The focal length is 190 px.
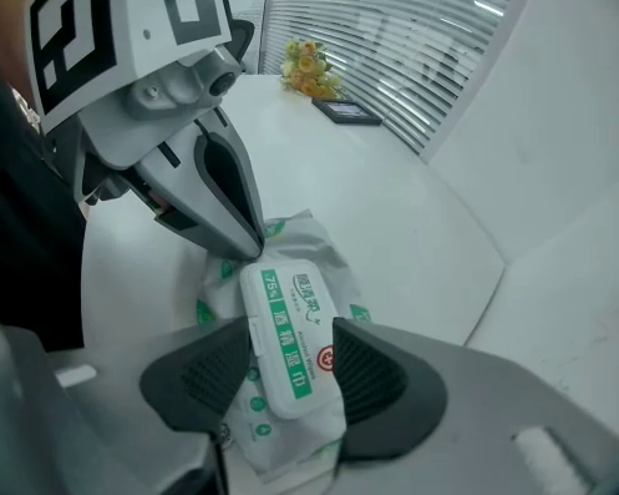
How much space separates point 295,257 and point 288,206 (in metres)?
0.095

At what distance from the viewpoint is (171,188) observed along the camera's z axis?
0.247 feet

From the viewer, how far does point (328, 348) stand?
4.86 inches

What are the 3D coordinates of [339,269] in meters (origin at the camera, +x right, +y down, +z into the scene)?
(0.025, 0.019, 0.161)

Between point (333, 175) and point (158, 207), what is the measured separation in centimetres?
24.4

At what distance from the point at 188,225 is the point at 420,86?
55.8cm

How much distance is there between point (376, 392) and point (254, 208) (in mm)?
134

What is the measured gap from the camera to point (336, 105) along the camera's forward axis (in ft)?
1.416

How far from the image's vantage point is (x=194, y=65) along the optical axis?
6.3 cm

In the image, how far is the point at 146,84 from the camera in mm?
47

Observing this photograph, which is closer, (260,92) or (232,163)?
(232,163)

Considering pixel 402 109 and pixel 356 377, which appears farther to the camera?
pixel 402 109

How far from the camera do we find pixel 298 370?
0.355ft

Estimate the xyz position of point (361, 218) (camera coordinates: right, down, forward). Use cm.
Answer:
(7.0, -3.7, 24.5)

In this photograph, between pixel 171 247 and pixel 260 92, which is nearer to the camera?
pixel 171 247

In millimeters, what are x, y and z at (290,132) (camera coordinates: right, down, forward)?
(-33, -217, 317)

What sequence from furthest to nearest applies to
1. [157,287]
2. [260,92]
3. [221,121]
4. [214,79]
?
[260,92] > [157,287] > [221,121] > [214,79]

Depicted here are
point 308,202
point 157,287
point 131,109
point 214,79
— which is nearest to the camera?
point 131,109

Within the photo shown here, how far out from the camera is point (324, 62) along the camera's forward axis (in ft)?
1.316

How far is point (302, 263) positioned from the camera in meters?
0.142

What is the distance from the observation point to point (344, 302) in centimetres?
15.2

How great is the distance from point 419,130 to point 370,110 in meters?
0.169

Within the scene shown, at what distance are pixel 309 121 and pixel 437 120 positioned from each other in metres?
0.305
